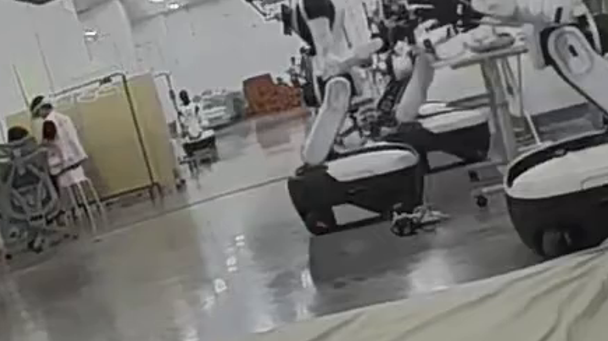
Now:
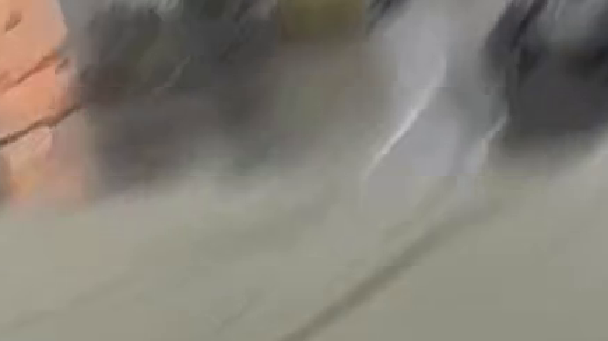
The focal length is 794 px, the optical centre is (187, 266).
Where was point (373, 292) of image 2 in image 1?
out of view
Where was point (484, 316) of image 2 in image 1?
out of view
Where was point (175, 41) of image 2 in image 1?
out of view
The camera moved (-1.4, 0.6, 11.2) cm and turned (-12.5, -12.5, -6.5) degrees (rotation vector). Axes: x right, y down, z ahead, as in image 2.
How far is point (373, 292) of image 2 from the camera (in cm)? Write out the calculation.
Match in image 1: out of view, so can't triangulate
Depth ≈ 88.0 cm
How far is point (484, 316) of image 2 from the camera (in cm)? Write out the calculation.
Match in image 1: out of view, so can't triangulate
Depth ≈ 76.7 cm
